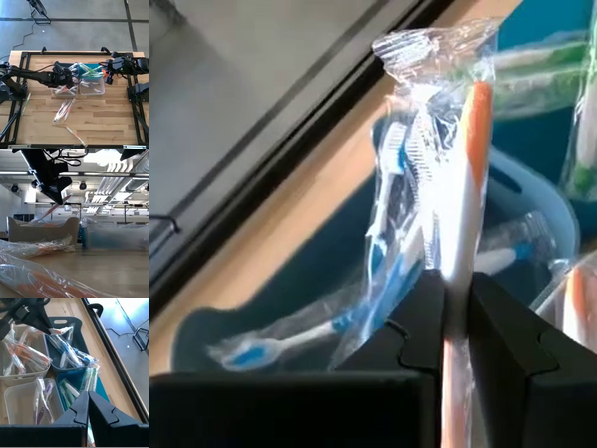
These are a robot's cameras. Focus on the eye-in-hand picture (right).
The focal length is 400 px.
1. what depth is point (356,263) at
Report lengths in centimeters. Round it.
26cm
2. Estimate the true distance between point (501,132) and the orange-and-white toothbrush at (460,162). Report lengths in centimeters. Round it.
15cm
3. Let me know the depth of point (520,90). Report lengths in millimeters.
221mm
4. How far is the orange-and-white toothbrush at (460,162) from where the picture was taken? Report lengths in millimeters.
92mm
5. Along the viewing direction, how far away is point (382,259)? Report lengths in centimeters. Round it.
23cm
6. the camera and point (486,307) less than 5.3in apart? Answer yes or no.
yes
